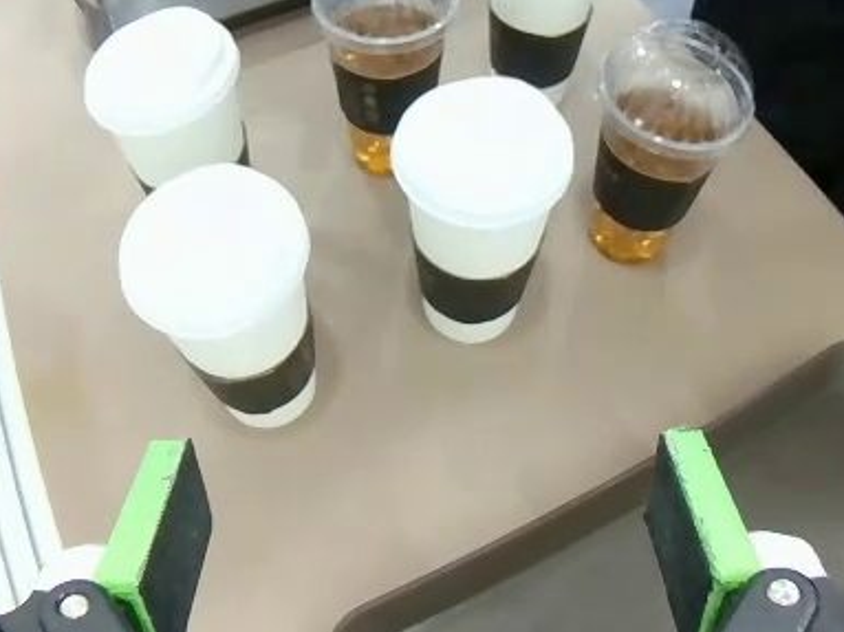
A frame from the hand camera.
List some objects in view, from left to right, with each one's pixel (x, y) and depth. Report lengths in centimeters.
- white paper cup: [164, 84]; 40.8 cm
- white paper cup: [214, 258]; 34.4 cm
- white paper cup: [481, 164]; 37.6 cm
- clear plastic cup: [675, 97]; 40.8 cm

